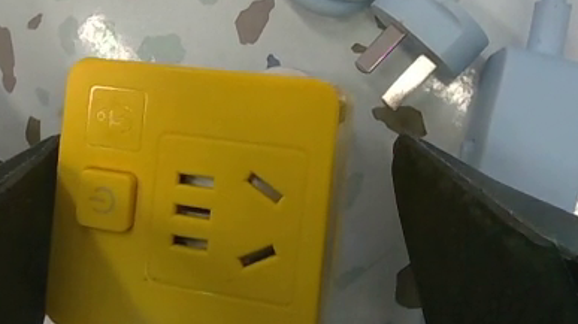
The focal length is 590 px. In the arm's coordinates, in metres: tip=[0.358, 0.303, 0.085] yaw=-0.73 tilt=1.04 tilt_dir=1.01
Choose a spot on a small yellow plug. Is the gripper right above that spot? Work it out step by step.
Small yellow plug: at (193, 220)
Going straight down, the gripper lands at: (231, 149)
Offset right in the picture ≈ 0.003 m
Offset up in the picture ≈ -0.014 m
Picture right, in the arm's axes = (cos(yaw), sin(yaw)) = (cos(-0.73), sin(-0.73)) = (0.745, -0.667)
Picture up, in the arm's axes = (-sin(yaw), cos(yaw)) = (0.667, 0.745)
Move = offset right · picture right + offset up · picture up = 0.003 · (0.745, -0.667) + (-0.014) · (0.667, 0.745) = (-0.007, -0.012) m
Target = tip + move = (0.358, 0.303) + (-0.007, -0.012) = (0.351, 0.291) m
Length of the move = √((-0.007)² + (-0.012)²) = 0.014 m
Lined up (within 0.02 m)? 0.014 < 0.02, so yes
